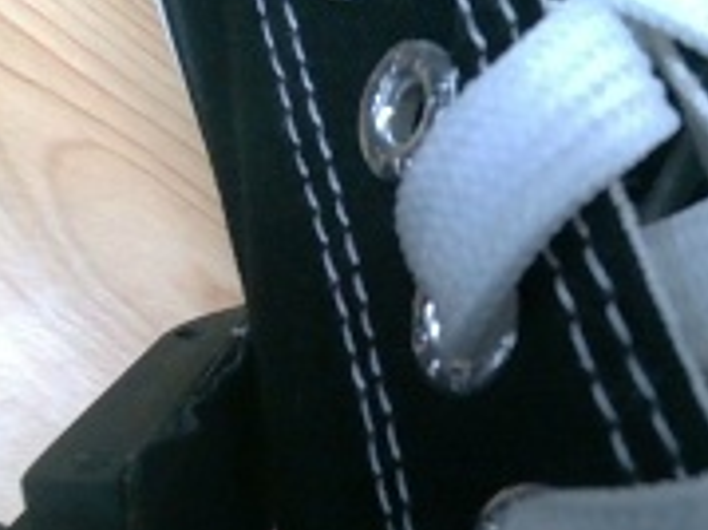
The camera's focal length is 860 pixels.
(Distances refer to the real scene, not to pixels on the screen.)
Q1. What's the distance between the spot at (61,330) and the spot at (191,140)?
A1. 4.6 centimetres.

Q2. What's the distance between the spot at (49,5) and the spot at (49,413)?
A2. 8.2 centimetres.

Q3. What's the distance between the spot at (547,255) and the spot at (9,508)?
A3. 15.9 centimetres.

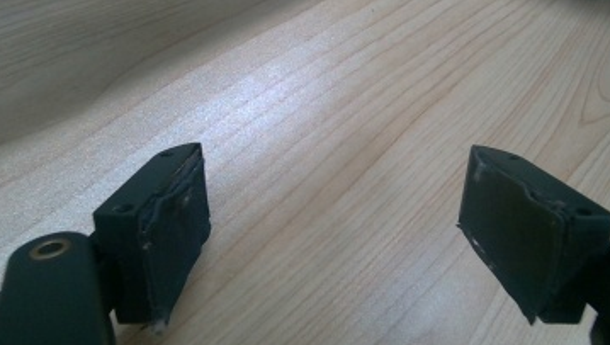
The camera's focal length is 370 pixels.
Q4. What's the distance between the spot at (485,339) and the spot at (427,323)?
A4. 2.4 centimetres.

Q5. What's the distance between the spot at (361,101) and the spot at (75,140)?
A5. 9.8 centimetres.

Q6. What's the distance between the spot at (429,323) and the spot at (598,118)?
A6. 15.4 centimetres.

